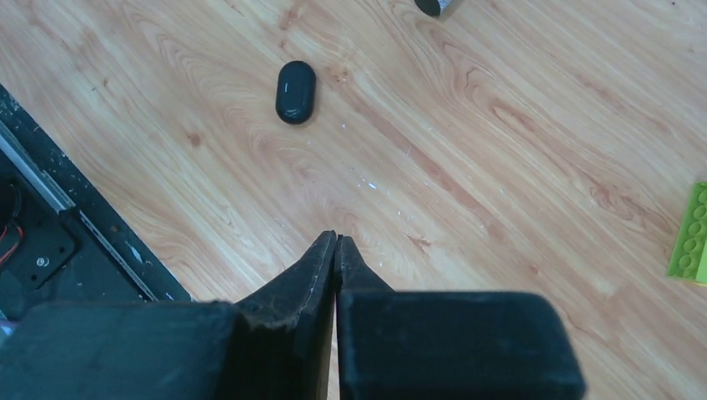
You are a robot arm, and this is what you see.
In this photo, of the spot at pixel (46,151) and the spot at pixel (651,147), the one closer to the camera is the spot at pixel (651,147).
Depth comparison of the spot at pixel (197,340) and the spot at pixel (22,105): the farther is the spot at pixel (22,105).
Seen from the camera, the spot at pixel (206,206) lies at a depth of 37.7 centimeters.
The camera is separated from the spot at pixel (122,197) by 38.5 centimeters.
The distance from the spot at pixel (502,102) to the spot at pixel (651,147) is 15.0 centimeters.
The z-distance from the camera to the spot at pixel (502,102) is 36.6 centimeters.
